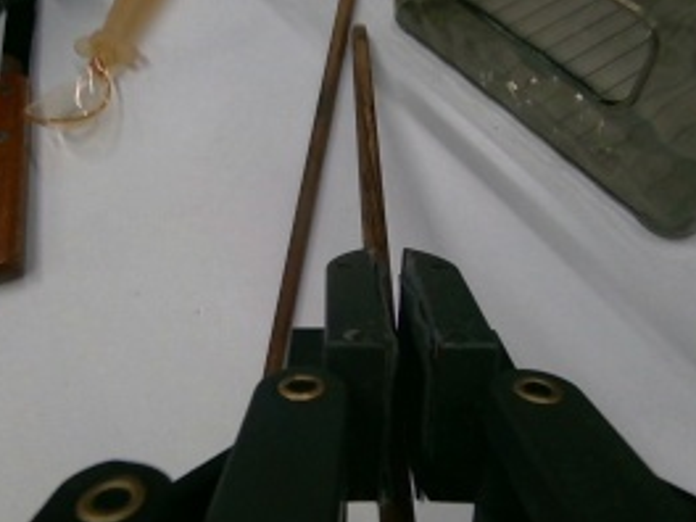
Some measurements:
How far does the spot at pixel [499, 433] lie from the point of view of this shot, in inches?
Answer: 2.6in
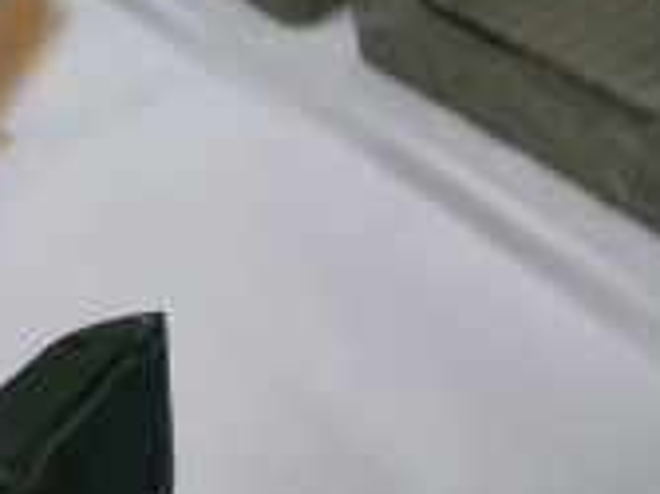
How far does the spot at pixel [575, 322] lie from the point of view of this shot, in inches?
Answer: 7.4in
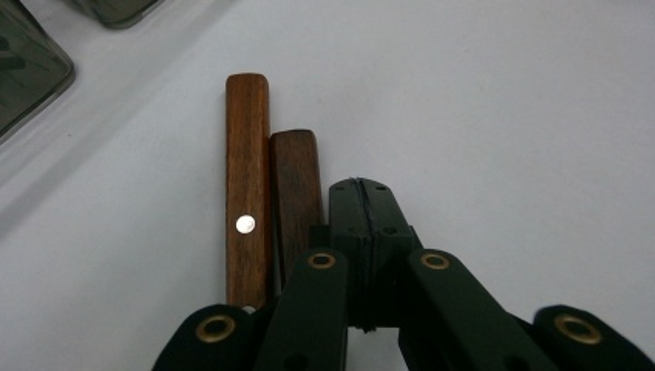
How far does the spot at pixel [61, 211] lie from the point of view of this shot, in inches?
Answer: 4.6in
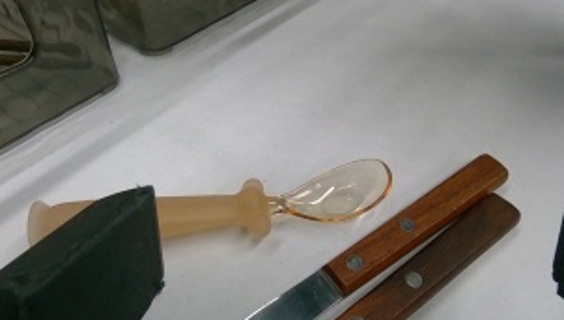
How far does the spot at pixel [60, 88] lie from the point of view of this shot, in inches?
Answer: 7.6in
